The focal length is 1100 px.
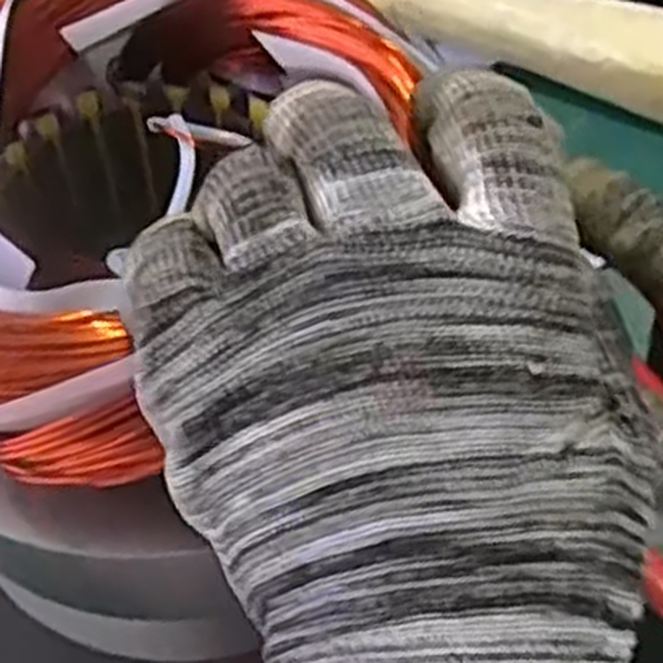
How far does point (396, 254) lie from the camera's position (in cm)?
18.8

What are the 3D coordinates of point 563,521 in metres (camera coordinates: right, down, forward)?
(0.039, 0.032, 0.188)

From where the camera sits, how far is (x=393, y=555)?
186 millimetres

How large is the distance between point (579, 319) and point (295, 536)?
0.200 ft

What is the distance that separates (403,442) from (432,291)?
2.6 cm

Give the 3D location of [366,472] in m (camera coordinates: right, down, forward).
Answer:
(0.006, 0.023, 0.186)

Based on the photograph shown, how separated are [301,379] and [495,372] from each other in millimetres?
32

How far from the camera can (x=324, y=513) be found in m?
0.19

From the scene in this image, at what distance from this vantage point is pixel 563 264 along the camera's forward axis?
19.2 cm

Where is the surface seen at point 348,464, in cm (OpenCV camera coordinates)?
(0.3, 2.2, 18.7)

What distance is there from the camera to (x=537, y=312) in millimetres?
187

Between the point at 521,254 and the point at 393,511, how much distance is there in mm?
48

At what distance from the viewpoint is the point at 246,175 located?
0.636 ft

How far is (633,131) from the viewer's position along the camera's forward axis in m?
0.46

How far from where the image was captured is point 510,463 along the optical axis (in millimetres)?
185

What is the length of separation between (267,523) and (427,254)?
0.176 feet

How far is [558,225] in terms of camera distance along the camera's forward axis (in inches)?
7.56

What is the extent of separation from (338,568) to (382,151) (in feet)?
0.24
